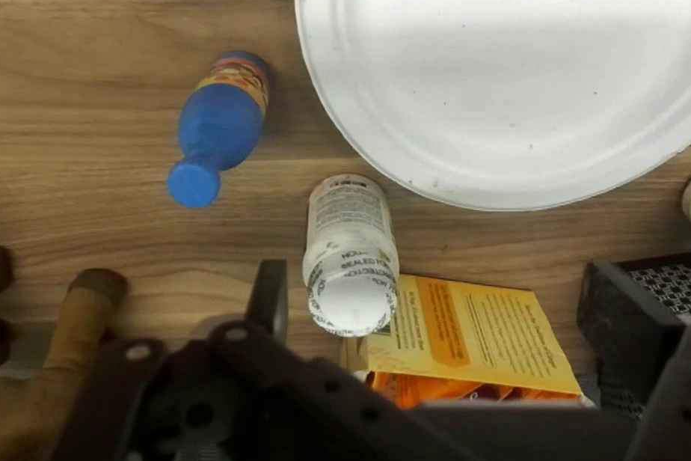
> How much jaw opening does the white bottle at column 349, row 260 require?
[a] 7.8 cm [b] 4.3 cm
b
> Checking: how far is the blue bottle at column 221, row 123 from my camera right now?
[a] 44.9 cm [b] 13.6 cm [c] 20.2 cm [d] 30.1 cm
c
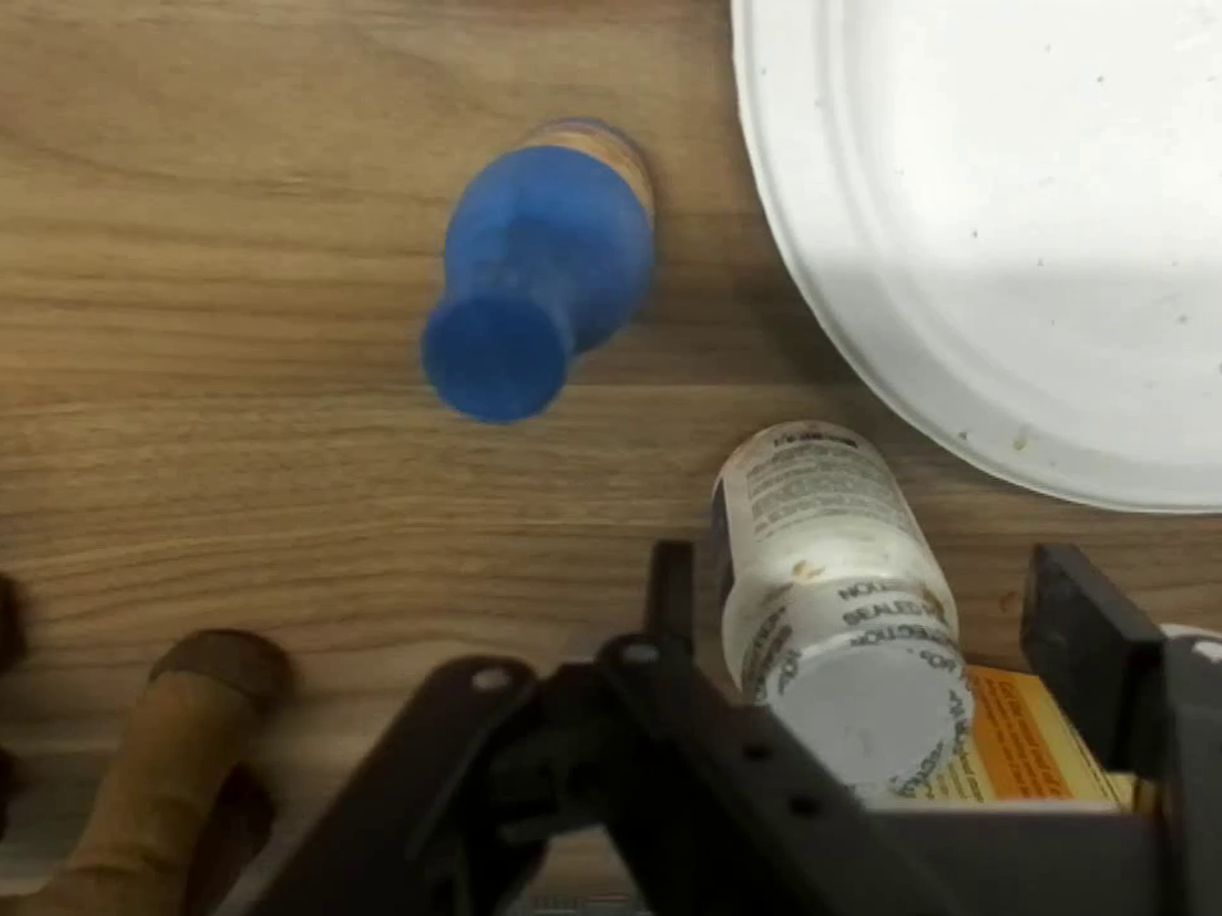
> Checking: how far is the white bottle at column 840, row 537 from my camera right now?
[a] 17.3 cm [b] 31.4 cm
a
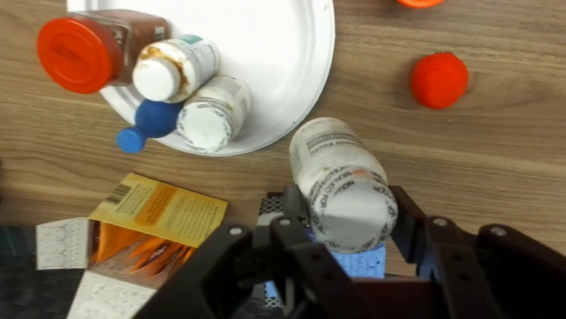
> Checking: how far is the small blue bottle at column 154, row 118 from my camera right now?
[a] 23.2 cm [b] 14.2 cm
a
